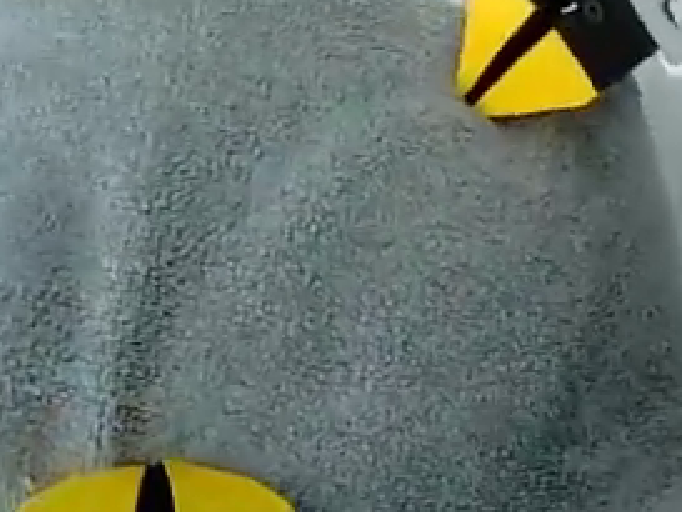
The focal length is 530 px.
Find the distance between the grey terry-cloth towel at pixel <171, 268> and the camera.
12.4 cm

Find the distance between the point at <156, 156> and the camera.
13.4 cm

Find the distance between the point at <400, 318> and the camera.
13.0 cm

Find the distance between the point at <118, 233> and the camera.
12.5 cm

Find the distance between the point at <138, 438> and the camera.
11.1 cm

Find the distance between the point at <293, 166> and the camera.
14.0 cm

